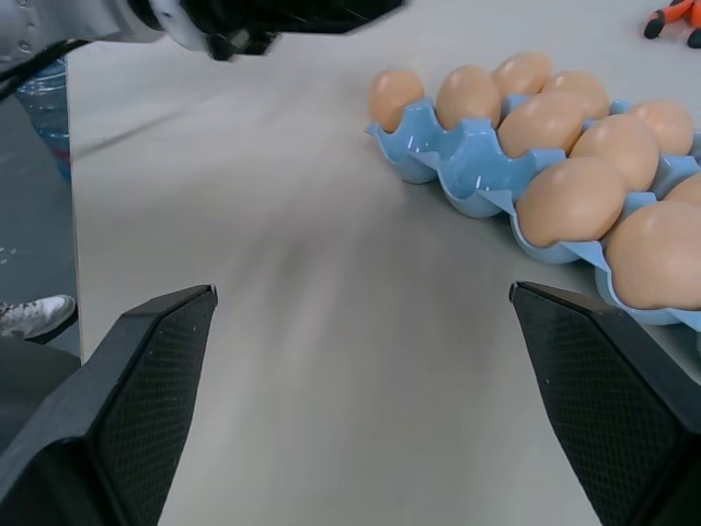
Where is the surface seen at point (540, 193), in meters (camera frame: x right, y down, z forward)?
(0.095, -0.032, 0.208)

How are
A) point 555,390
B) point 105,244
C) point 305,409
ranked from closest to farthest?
point 555,390, point 305,409, point 105,244

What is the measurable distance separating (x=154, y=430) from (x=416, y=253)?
0.592 ft

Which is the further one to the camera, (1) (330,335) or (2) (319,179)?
(2) (319,179)

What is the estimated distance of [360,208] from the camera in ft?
0.842

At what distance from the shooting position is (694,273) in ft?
0.593

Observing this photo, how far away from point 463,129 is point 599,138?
0.072 meters

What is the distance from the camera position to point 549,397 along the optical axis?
0.281ft

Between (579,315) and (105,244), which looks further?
(105,244)

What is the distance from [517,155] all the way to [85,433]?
250 mm

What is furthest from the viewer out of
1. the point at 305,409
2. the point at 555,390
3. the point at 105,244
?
the point at 105,244

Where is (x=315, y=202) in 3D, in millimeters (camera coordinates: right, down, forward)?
(-17, -34, 261)

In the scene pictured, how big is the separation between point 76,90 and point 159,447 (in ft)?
1.316

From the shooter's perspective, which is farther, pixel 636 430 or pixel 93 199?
pixel 93 199

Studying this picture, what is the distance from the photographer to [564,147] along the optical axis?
243 mm

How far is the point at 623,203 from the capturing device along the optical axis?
0.669 feet

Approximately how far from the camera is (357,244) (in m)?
0.236

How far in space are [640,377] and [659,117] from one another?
24.1cm

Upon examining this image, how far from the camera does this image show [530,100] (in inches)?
9.96

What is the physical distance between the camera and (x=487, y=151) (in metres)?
0.249

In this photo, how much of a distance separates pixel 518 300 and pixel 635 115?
0.206 m

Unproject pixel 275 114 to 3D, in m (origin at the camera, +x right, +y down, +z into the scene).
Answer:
(-0.053, -0.111, 0.331)

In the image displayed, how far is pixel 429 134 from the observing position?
0.904 ft
